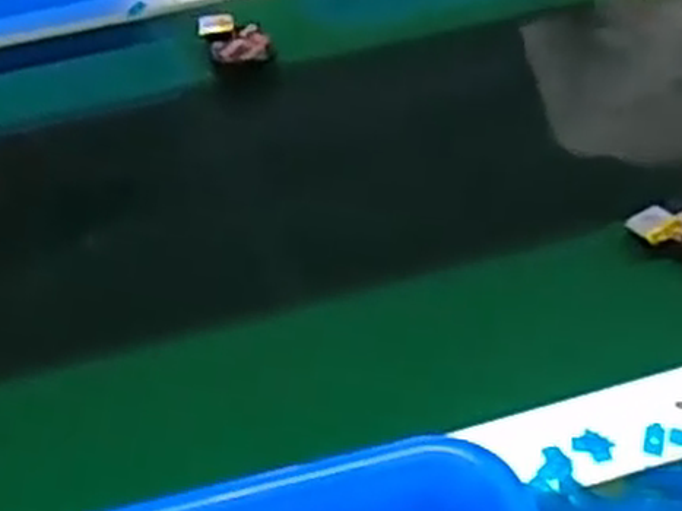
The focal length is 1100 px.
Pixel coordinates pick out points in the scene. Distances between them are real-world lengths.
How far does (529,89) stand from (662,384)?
3.565 feet

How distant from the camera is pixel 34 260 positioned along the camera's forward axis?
1.160 metres

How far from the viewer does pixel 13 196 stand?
1126 millimetres

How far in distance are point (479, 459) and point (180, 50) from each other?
1.424 ft

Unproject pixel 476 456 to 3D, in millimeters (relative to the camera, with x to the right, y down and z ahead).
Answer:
(49, 72, 393)

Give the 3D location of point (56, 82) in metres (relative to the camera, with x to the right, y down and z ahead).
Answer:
(-0.185, -0.112, 0.708)

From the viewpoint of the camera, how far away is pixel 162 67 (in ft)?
2.420

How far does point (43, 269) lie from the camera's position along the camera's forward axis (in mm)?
1169

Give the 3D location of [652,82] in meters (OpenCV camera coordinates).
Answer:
(0.397, -0.221, 1.424)

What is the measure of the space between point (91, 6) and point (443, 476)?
44.4cm

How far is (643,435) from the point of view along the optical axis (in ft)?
1.428

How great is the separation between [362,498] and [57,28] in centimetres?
43.4

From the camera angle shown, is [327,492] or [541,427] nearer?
[327,492]

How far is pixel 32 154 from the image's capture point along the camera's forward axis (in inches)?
43.92

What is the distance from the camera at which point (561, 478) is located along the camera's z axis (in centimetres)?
42.2

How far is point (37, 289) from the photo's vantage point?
1.174 metres

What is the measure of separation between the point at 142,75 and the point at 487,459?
0.434m

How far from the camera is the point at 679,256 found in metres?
0.516

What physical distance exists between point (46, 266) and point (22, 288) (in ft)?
0.112
